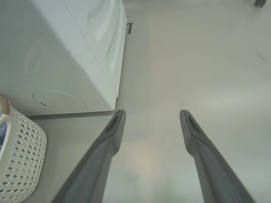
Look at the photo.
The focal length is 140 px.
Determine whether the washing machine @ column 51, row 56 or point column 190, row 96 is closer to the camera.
washing machine @ column 51, row 56
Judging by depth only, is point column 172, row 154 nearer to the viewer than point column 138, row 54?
yes
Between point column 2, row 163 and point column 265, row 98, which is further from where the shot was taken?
point column 265, row 98
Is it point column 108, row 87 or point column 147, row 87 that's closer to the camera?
point column 108, row 87
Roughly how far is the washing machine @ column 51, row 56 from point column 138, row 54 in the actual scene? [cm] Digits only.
35
